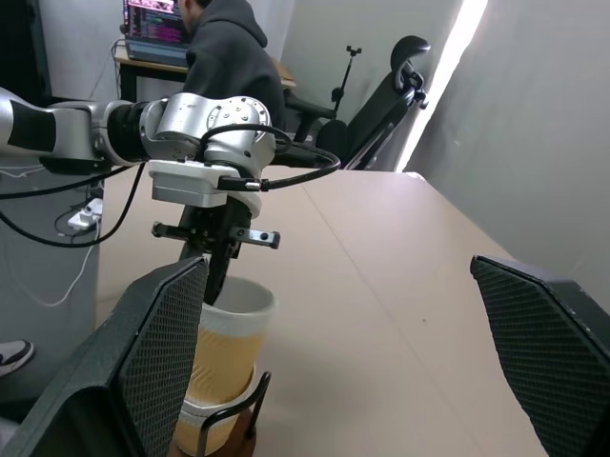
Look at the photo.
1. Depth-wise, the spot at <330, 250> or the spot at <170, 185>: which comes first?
the spot at <170, 185>
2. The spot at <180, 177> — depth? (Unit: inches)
about 9.9 in
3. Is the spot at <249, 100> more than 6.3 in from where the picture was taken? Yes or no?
yes
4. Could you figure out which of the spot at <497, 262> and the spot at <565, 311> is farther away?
the spot at <497, 262>
